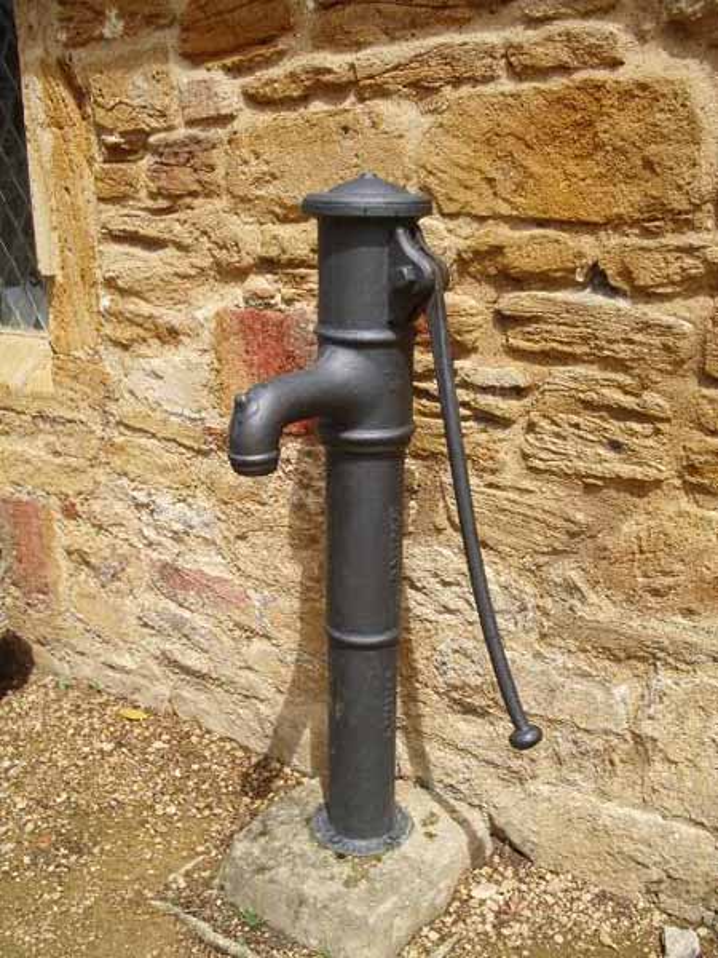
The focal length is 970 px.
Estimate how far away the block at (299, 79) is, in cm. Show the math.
Edge pixels: (243, 94), (355, 72)
Physical size ≈ 24.8 cm
Size in pixels = √((355 - 243)² + (94 - 72)²) = 114 px
Depth = focal length × physical size / size in pixels = 970 × 24.8 / 114 = 211.0 cm
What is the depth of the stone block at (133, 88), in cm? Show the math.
Edge pixels: (87, 93), (178, 93)
Physical size ≈ 22.1 cm
Size in pixels = 178 - 87 = 91 px
Depth = focal length × physical size / size in pixels = 970 × 22.1 / 91 = 235.6 cm
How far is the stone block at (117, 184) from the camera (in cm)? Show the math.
Edge pixels: (95, 182), (145, 182)
Physical size ≈ 12.6 cm
Size in pixels = 145 - 95 = 50 px
Depth = focal length × physical size / size in pixels = 970 × 12.6 / 50 = 244.4 cm
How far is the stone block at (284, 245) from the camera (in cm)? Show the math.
Edge pixels: (260, 243), (317, 243)
Physical size ≈ 12.9 cm
Size in pixels = 317 - 260 = 57 px
Depth = focal length × physical size / size in pixels = 970 × 12.9 / 57 = 219.5 cm
